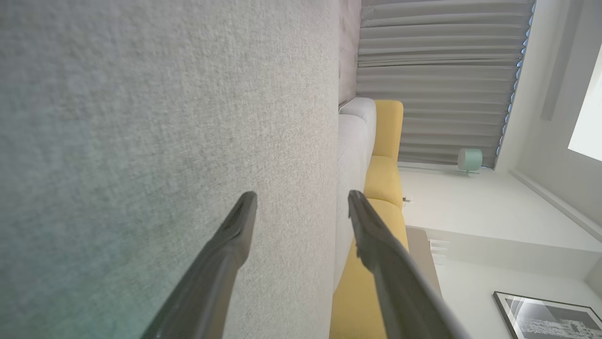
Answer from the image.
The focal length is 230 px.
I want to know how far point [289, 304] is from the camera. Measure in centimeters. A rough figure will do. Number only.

21

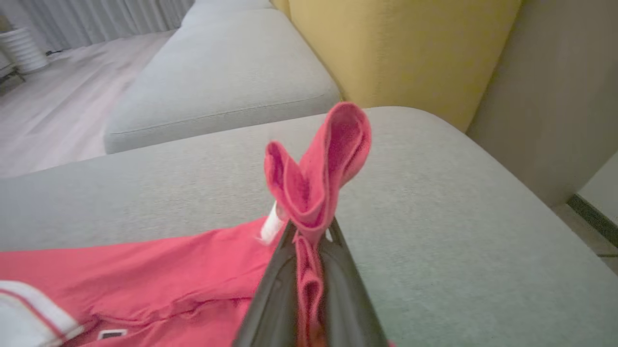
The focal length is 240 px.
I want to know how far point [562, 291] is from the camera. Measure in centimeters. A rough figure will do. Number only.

18

